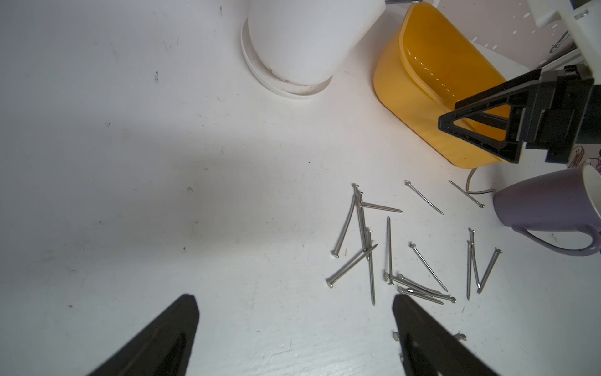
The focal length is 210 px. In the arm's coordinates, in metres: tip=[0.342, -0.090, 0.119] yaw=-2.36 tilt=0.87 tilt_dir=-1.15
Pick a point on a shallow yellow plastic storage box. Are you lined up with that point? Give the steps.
Shallow yellow plastic storage box: at (433, 69)
Spot straight below the gripper: (251, 282)
Gap right in the picture ≈ 0.287 m
Gap up in the picture ≈ 0.310 m
Picture right, in the arm's axes = (cos(yaw), sin(yaw)) = (cos(-2.36), sin(-2.36)) = (-0.710, -0.704)
Picture up, in the arm's axes = (-sin(yaw), cos(yaw)) = (0.704, -0.710)
Move = gap right × picture right + gap up × picture up = 0.287 × (-0.710, -0.704) + 0.310 × (0.704, -0.710) = (0.014, -0.422) m
Goal = tip + move = (0.342, -0.090) + (0.014, -0.422) = (0.356, -0.512) m
Distance to move = √(0.014² + (-0.422)²) = 0.422 m
Lined up (within 0.02 m)? 0.422 ≥ 0.02, so no
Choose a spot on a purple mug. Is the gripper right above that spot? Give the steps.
Purple mug: at (543, 209)
Spot straight below the gripper: (251, 282)
Gap right in the picture ≈ 0.400 m
Gap up in the picture ≈ 0.081 m
Picture right, in the arm's axes = (cos(yaw), sin(yaw)) = (cos(-2.36), sin(-2.36)) = (-0.710, -0.704)
Picture up, in the arm's axes = (-sin(yaw), cos(yaw)) = (0.704, -0.710)
Move = gap right × picture right + gap up × picture up = 0.400 × (-0.710, -0.704) + 0.081 × (0.704, -0.710) = (-0.227, -0.339) m
Goal = tip + move = (0.342, -0.090) + (-0.227, -0.339) = (0.115, -0.429) m
Distance to move = √((-0.227)² + (-0.339)²) = 0.408 m
Lined up (within 0.02 m)? 0.408 ≥ 0.02, so no
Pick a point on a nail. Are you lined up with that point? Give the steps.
Nail: at (408, 183)
Spot straight below the gripper: (251, 282)
Gap right in the picture ≈ 0.207 m
Gap up in the picture ≈ 0.112 m
Picture right, in the arm's axes = (cos(yaw), sin(yaw)) = (cos(-2.36), sin(-2.36)) = (-0.710, -0.704)
Picture up, in the arm's axes = (-sin(yaw), cos(yaw)) = (0.704, -0.710)
Move = gap right × picture right + gap up × picture up = 0.207 × (-0.710, -0.704) + 0.112 × (0.704, -0.710) = (-0.068, -0.225) m
Goal = tip + move = (0.342, -0.090) + (-0.068, -0.225) = (0.274, -0.315) m
Distance to move = √((-0.068)² + (-0.225)²) = 0.235 m
Lined up (within 0.02 m)? 0.235 ≥ 0.02, so no
